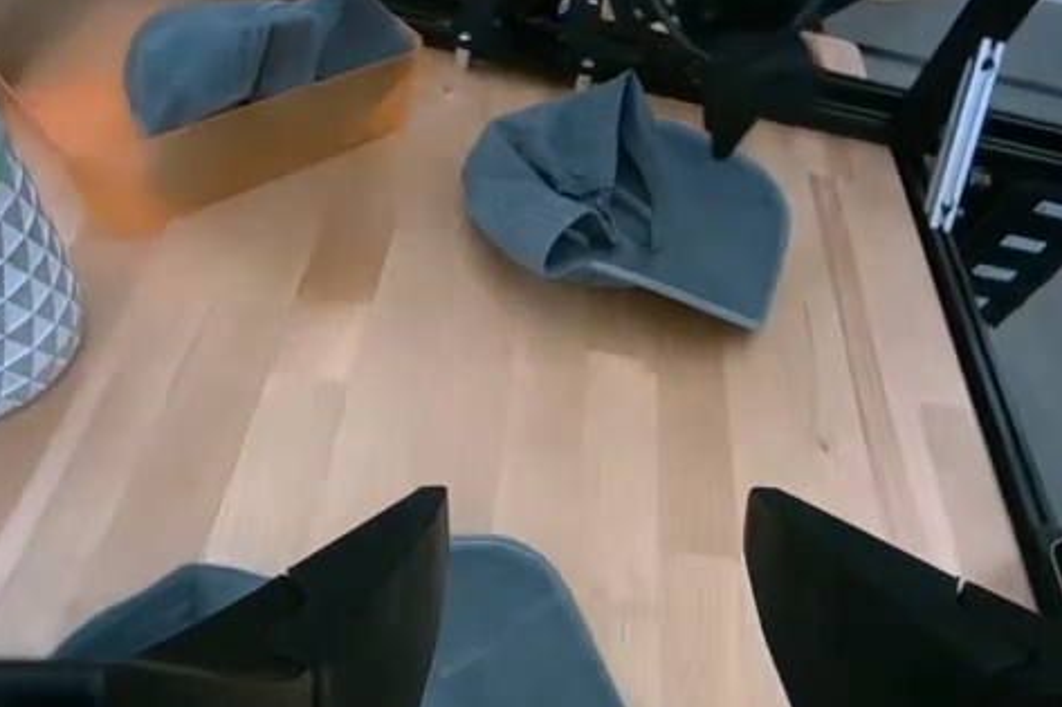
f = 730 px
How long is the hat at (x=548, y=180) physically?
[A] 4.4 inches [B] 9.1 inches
B
